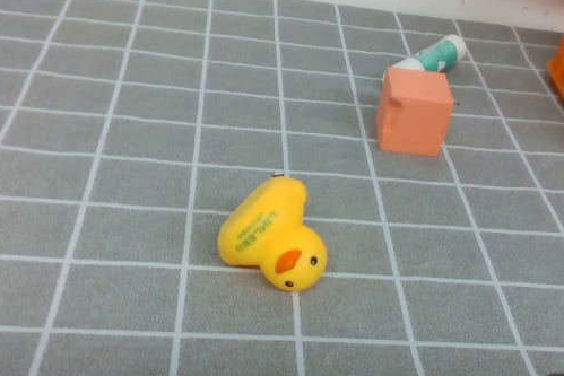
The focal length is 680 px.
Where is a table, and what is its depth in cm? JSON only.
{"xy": [104, 344], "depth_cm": 25.7}
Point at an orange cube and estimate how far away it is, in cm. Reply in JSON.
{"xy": [416, 112], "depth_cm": 37.5}
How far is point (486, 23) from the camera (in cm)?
56.6
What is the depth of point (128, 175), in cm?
33.7
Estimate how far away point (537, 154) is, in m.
0.418
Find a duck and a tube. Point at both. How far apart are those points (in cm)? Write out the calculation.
Duck: at (272, 239), depth ≈ 27.4 cm
Tube: at (436, 54), depth ≈ 46.7 cm
Difference in the image plane ≈ 16.2 cm
Depth difference = 46.7 - 27.4 = 19.3 cm
Distance = √(difference in the image plane² + depth difference²) = √(16.2² + 19.3²) = 25.2 cm
